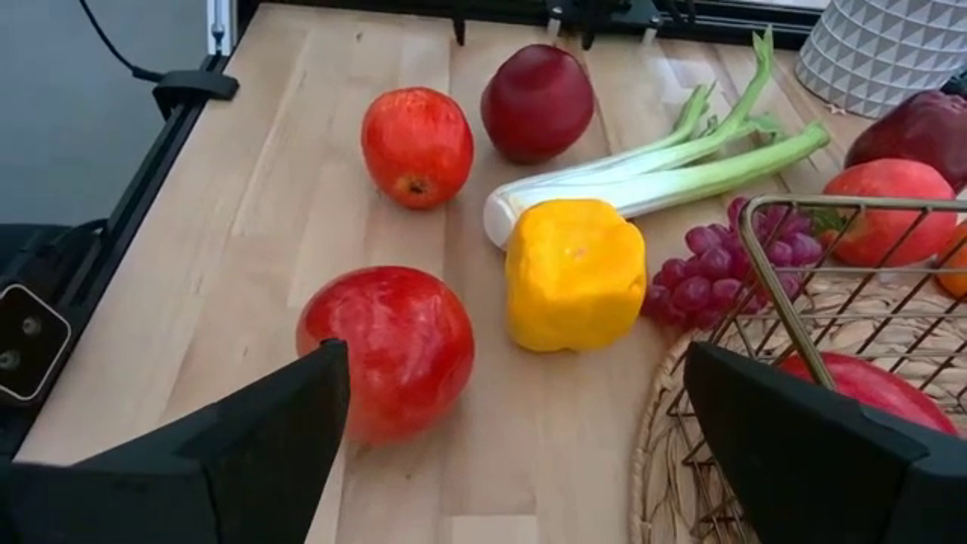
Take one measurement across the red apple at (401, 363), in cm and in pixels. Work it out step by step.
Actual size ≈ 7.6 cm
Edges: (346, 274), (436, 419)
Size in pixels = √((436 − 346)² + (419 − 274)²) = 171 px
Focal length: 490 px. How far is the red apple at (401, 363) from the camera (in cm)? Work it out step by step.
Depth = focal length × actual size / size in pixels = 490 × 7.6 / 171 = 21.8 cm
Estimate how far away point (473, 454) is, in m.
0.243
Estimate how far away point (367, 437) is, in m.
0.212
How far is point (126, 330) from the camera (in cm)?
26.3
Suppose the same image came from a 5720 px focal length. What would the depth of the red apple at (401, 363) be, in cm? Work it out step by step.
Depth = focal length × actual size / size in pixels = 5720 × 7.6 / 171 = 254.2 cm
